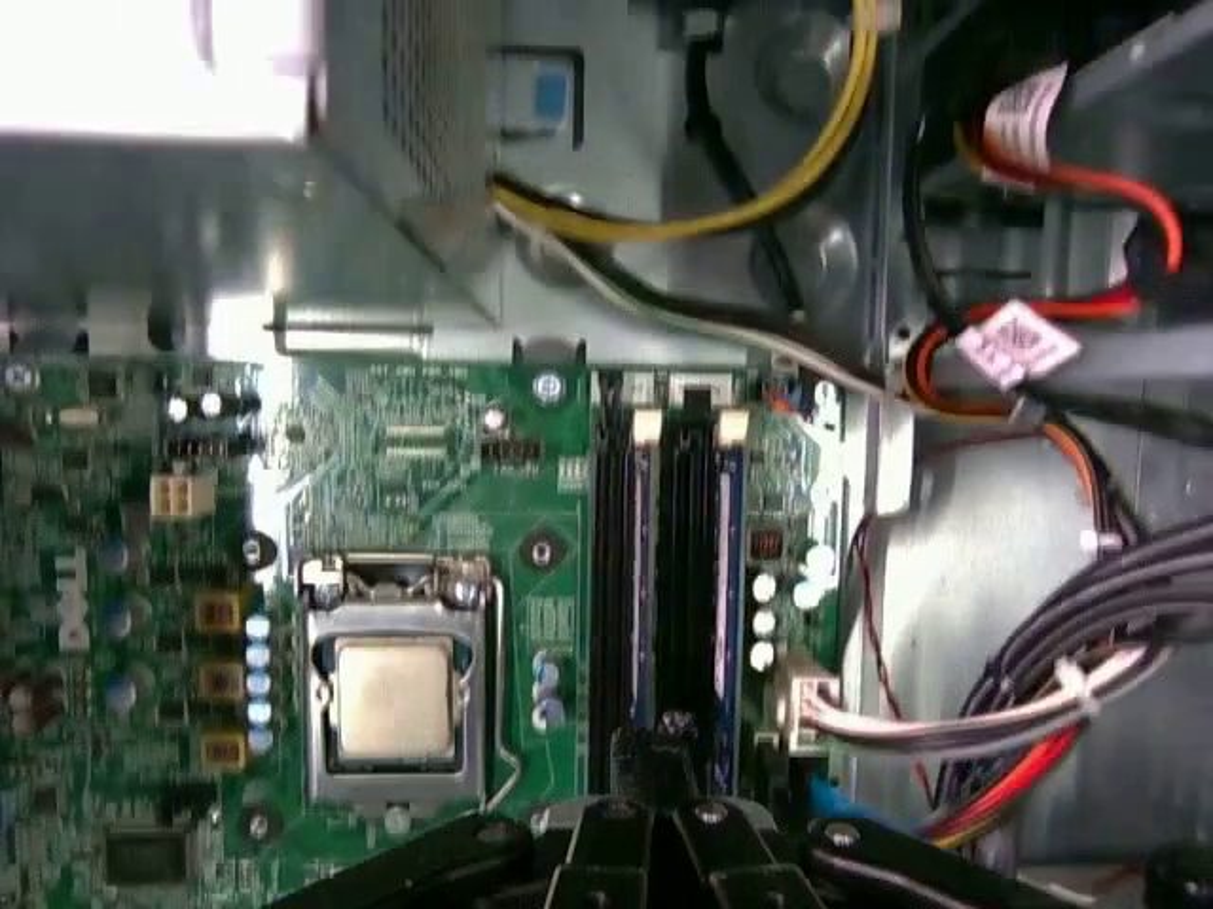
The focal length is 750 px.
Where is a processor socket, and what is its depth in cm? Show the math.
Position in the image: (389, 692)
Edge pixels: (332, 699), (459, 699)
Span in pixels = 459 - 332 = 127 px
Actual span ≈ 3.3 cm
Depth = focal length * actual span / span in pixels = 750 * 3.3 / 127 = 19.5 cm
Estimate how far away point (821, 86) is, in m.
0.205
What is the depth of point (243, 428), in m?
0.193
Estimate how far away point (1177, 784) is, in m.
0.236
